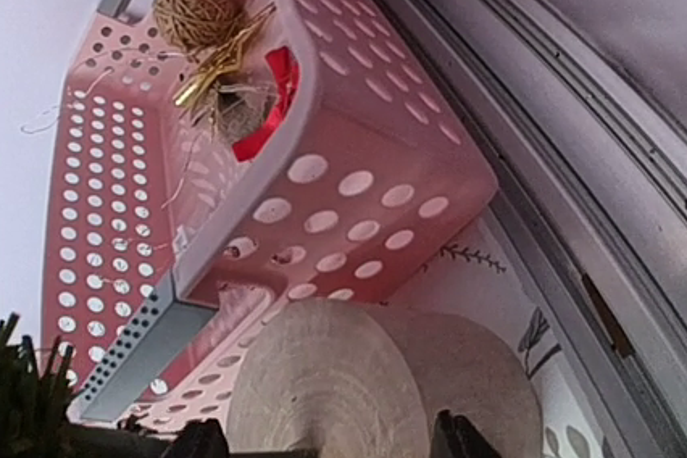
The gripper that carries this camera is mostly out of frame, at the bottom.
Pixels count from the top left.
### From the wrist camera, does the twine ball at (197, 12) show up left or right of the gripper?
left

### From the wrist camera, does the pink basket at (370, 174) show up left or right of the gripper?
right

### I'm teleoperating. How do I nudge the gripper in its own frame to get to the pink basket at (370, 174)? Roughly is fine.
1 centimetre right, 3 centimetres up, 6 centimetres forward

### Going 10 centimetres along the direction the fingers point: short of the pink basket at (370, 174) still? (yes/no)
no

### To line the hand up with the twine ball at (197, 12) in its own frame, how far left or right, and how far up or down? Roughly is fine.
8 centimetres left, 3 centimetres up

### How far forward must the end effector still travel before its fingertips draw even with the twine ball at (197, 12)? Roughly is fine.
28 centimetres

